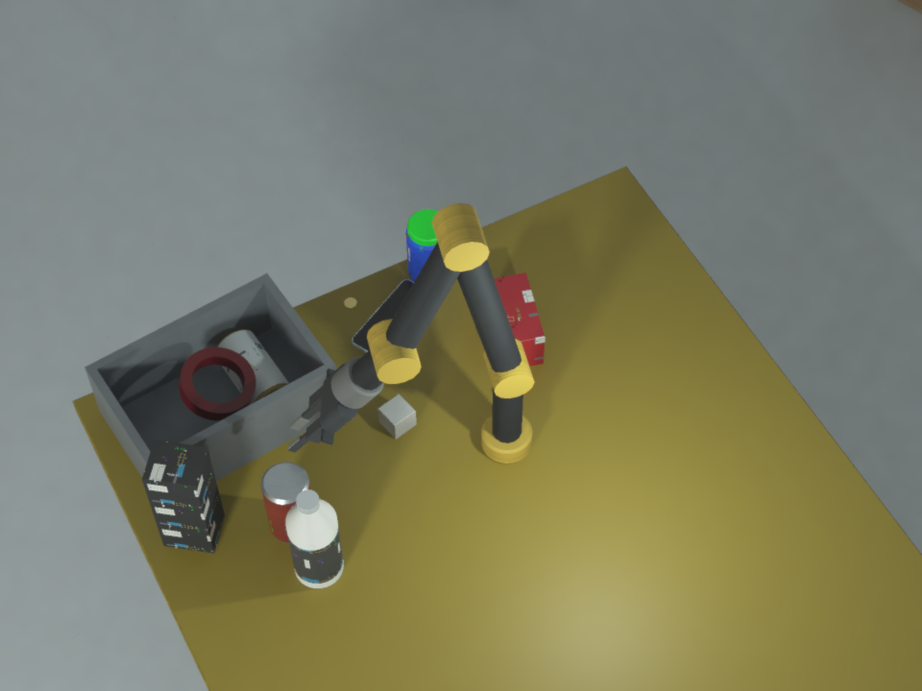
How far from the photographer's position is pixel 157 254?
364.1 centimetres

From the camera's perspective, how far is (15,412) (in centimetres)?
342.2

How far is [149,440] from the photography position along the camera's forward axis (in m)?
2.502

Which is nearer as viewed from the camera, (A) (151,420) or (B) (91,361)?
(A) (151,420)

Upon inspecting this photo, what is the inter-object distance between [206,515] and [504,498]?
0.428 metres

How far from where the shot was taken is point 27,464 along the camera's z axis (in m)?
3.354

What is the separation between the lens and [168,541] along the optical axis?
2.393 meters

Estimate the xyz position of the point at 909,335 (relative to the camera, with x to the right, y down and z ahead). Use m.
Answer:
(0.920, -0.021, 3.508)

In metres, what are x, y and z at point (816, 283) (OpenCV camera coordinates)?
(0.747, -0.130, 3.583)

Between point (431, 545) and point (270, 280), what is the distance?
46.2 cm

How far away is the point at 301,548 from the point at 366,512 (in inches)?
7.10

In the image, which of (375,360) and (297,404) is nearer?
(375,360)

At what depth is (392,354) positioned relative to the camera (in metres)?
2.115

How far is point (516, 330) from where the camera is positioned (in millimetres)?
2522

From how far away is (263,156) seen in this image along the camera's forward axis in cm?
379.1

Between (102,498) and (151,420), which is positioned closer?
(151,420)

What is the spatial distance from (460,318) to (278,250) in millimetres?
1103
